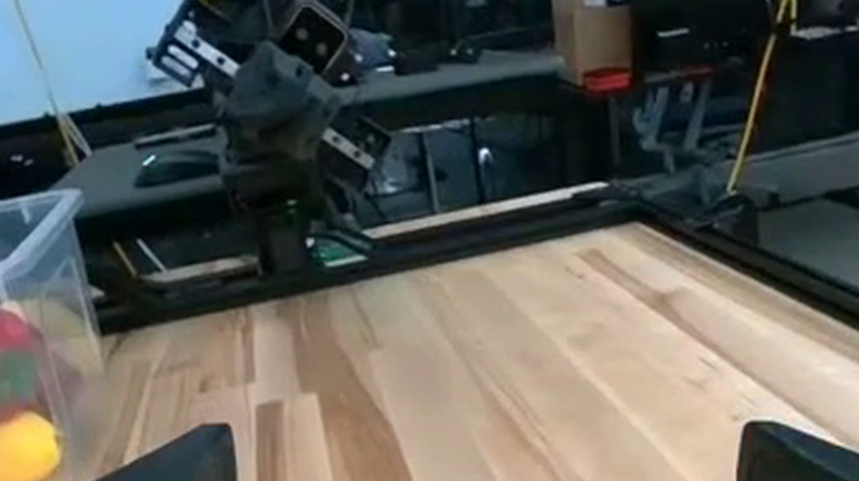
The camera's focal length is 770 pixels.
[request] Camera view: the lemon left or right of the gripper? Use a full sentence.
[reply] Compared with the jaws, the lemon is off to the left.
[request] Looking at the wrist feed, should the fingers be moved up or down to point at the lemon? Use a full sentence.
[reply] For the fingers to point right at the lemon, the wrist-cam view says move down.
[request] What distance is the lemon from the camera at, in cm? Use a full sentence.
[reply] The estimated depth of the lemon from the camera is 46.3 cm.
